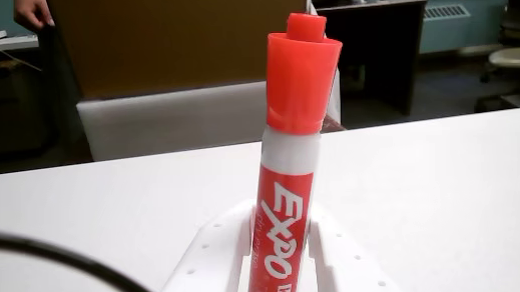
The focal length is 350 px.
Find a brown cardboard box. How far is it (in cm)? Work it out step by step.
Pixel: (162, 16)
Opposite edges: (56, 23), (303, 8)
Size in the image = √((303 − 56)² + (23 − 8)²) = 247 px
Physical size ≈ 38.0 cm
Distance from the camera = focal length × physical size / size in the image = 350 × 38.0 / 247 = 53.8 cm
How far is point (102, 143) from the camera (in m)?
0.583
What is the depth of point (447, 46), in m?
3.262
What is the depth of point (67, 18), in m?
0.509
